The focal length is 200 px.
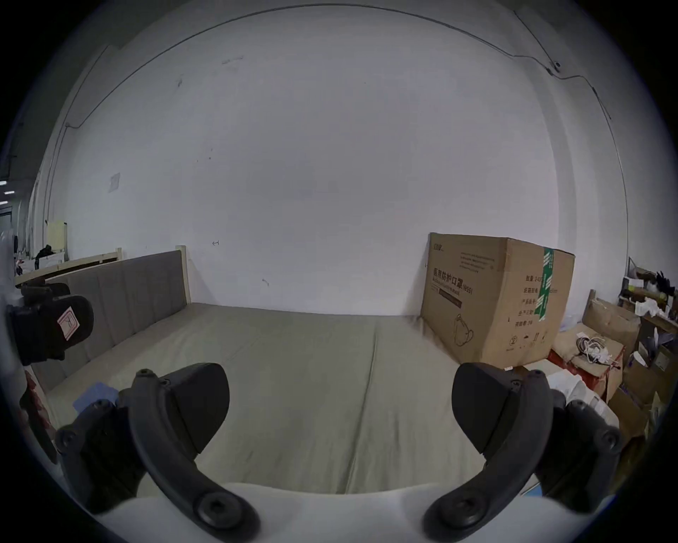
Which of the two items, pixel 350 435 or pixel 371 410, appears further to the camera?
pixel 371 410

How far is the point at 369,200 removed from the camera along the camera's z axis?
1027 millimetres

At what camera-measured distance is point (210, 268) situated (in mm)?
1088

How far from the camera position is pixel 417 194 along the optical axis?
1013mm

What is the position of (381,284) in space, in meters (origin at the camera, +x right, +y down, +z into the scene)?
(0.243, 0.071, 1.114)

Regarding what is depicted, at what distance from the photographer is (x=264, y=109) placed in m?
0.907

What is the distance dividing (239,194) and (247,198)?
6.3cm

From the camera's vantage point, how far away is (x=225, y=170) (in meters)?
0.980

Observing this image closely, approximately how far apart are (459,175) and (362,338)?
1.078 m

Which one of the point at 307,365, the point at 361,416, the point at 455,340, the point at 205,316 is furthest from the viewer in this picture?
the point at 205,316

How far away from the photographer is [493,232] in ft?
3.325

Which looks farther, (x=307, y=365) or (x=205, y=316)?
(x=205, y=316)

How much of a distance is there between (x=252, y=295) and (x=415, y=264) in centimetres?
96.8

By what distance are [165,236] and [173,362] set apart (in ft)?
3.264

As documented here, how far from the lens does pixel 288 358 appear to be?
0.675m

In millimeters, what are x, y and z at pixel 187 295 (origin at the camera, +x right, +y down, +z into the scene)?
(-1005, 156, 1078)

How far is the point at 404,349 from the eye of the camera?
0.764 m

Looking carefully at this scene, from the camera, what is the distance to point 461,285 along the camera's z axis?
28.95 inches

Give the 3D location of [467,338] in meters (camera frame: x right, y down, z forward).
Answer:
(0.495, 0.258, 0.643)

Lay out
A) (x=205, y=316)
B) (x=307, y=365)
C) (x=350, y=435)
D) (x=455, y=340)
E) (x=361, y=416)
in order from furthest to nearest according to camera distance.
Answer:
(x=205, y=316) > (x=455, y=340) > (x=307, y=365) > (x=361, y=416) > (x=350, y=435)

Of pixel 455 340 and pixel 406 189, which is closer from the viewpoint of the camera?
pixel 455 340

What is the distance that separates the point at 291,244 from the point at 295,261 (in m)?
0.100

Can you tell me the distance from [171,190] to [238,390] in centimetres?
135.3
